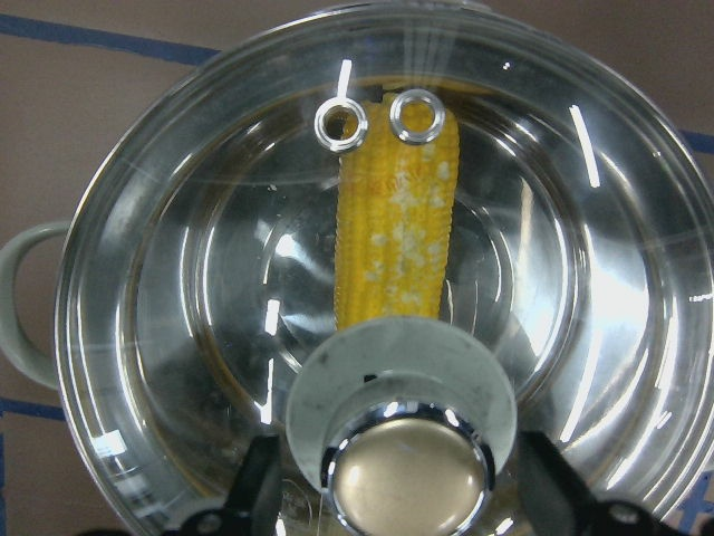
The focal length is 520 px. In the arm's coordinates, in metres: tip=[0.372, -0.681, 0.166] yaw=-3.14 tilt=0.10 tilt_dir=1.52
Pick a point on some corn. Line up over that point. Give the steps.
Corn: pixel (395, 200)
Going straight down, the gripper lands at: (397, 456)
Error right in the picture ≈ 0.004 m
Error up in the picture ≈ 0.074 m
Picture right, in the arm's axes = (cos(yaw), sin(yaw)) = (cos(-3.14), sin(-3.14)) = (-1.000, -0.002)
Picture up, in the arm's axes = (-sin(yaw), cos(yaw)) = (0.002, -1.000)
Move = error right · picture right + error up · picture up = 0.004 · (-1.000, -0.002) + 0.074 · (0.002, -1.000) = (-0.004, -0.074) m
Goal = tip + move = (0.372, -0.681) + (-0.004, -0.074) = (0.368, -0.755) m
Length of the move = √((-0.004)² + (-0.074)²) = 0.074 m
Lined up before moving (within 0.02 m)? 0.074 ≥ 0.02, so no
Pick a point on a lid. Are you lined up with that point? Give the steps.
Lid: pixel (539, 179)
Going straight down, the gripper lands at: (397, 456)
Error right in the picture ≈ 0.072 m
Error up in the picture ≈ 0.080 m
Picture right, in the arm's axes = (cos(yaw), sin(yaw)) = (cos(-3.14), sin(-3.14)) = (-1.000, -0.002)
Picture up, in the arm's axes = (-sin(yaw), cos(yaw)) = (0.002, -1.000)
Move = error right · picture right + error up · picture up = 0.072 · (-1.000, -0.002) + 0.080 · (0.002, -1.000) = (-0.072, -0.080) m
Goal = tip + move = (0.372, -0.681) + (-0.072, -0.080) = (0.300, -0.761) m
Length of the move = √((-0.072)² + (-0.080)²) = 0.108 m
Lined up (within 0.02 m)? 0.108 ≥ 0.02, so no
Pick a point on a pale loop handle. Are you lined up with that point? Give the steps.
Pale loop handle: pixel (23, 354)
Going straight down, the gripper lands at: (397, 456)
Error right in the picture ≈ -0.142 m
Error up in the picture ≈ 0.019 m
Picture right, in the arm's axes = (cos(yaw), sin(yaw)) = (cos(-3.14), sin(-3.14)) = (-1.000, -0.002)
Picture up, in the arm's axes = (-sin(yaw), cos(yaw)) = (0.002, -1.000)
Move = error right · picture right + error up · picture up = -0.142 · (-1.000, -0.002) + 0.019 · (0.002, -1.000) = (0.142, -0.019) m
Goal = tip + move = (0.372, -0.681) + (0.142, -0.019) = (0.514, -0.700) m
Length of the move = √(0.142² + (-0.019)²) = 0.143 m
Lined up (within 0.02 m)? 0.143 ≥ 0.02, so no
